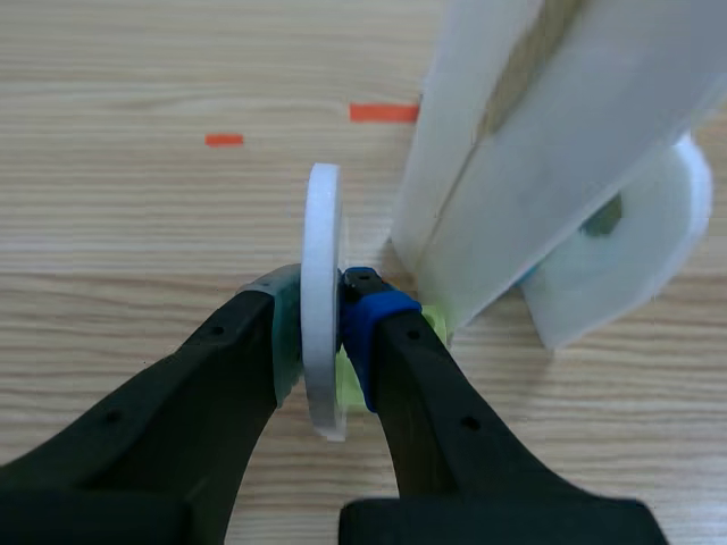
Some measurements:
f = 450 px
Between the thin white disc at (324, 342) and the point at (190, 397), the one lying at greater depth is the thin white disc at (324, 342).
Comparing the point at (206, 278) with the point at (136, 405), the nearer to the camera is the point at (136, 405).
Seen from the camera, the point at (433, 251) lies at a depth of 15.6 centimeters.
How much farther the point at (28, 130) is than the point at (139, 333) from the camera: 3.0 centimeters.
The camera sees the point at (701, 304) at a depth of 19.0 centimeters.
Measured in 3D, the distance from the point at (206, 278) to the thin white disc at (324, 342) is 10.6 centimeters.
